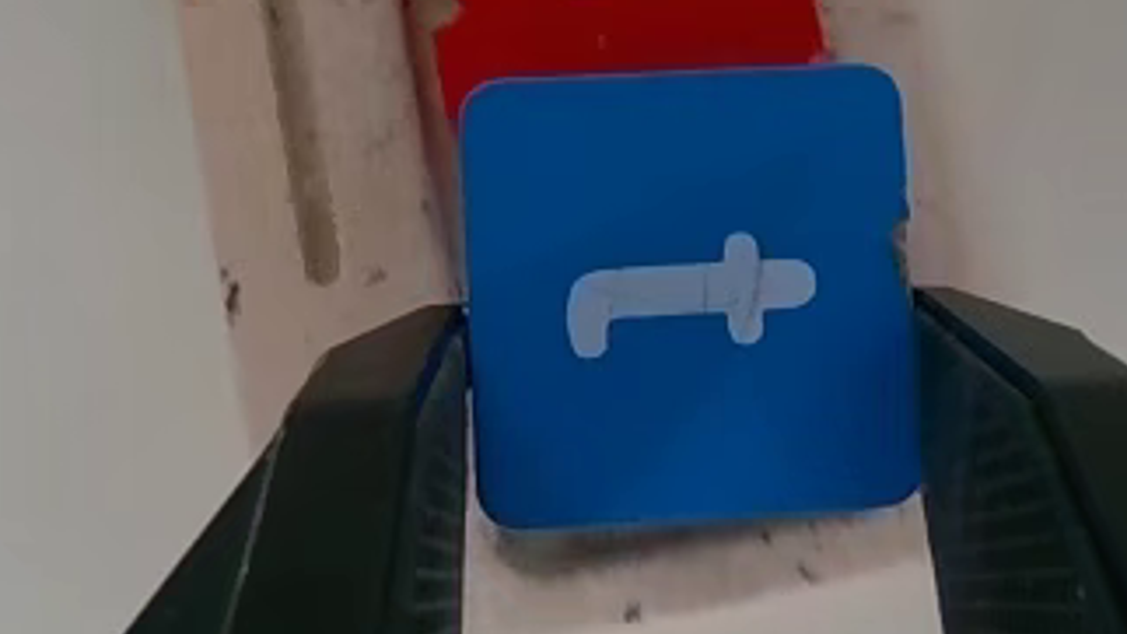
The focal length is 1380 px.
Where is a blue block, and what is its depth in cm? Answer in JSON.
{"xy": [691, 309], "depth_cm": 9.5}
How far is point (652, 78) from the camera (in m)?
0.099
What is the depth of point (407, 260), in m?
0.114
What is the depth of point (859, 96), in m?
0.099
